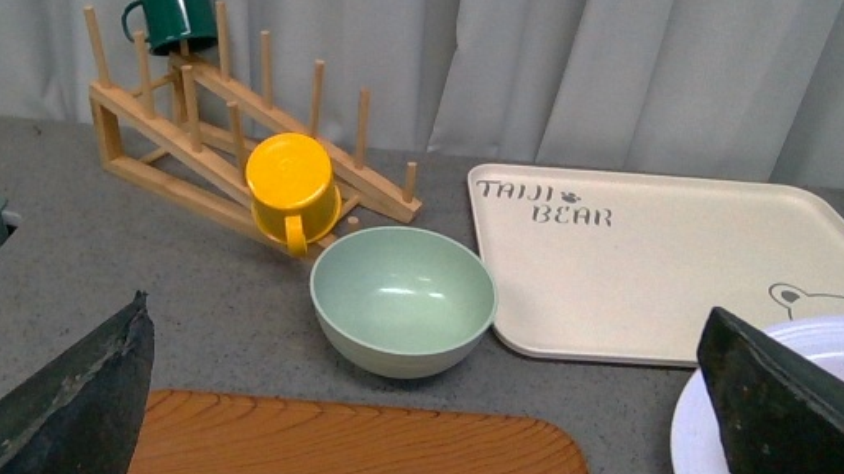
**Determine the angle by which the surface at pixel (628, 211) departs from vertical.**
89 degrees.

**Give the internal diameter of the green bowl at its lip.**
13.5 centimetres.

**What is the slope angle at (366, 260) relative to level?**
60 degrees.

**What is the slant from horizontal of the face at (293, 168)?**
37 degrees.

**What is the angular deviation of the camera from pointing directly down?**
54 degrees.

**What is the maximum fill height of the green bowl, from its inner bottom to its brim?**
4.8 centimetres.

